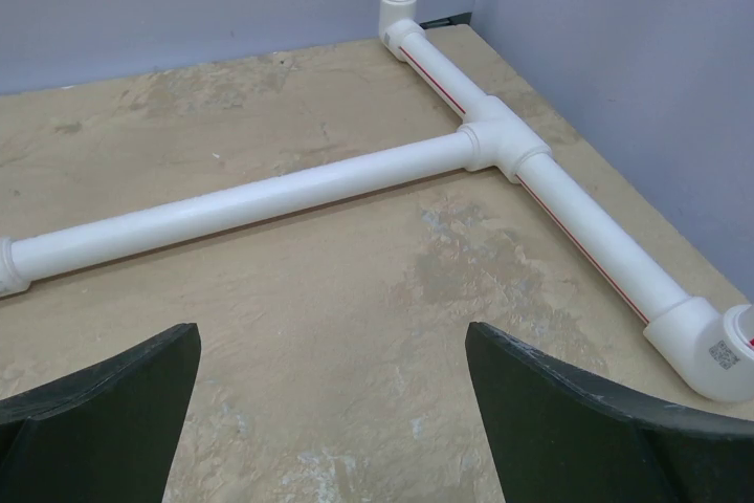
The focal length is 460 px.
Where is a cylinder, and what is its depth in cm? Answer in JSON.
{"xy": [65, 250], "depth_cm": 26.3}
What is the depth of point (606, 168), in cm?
34.0
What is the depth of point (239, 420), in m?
0.224
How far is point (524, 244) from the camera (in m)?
0.293
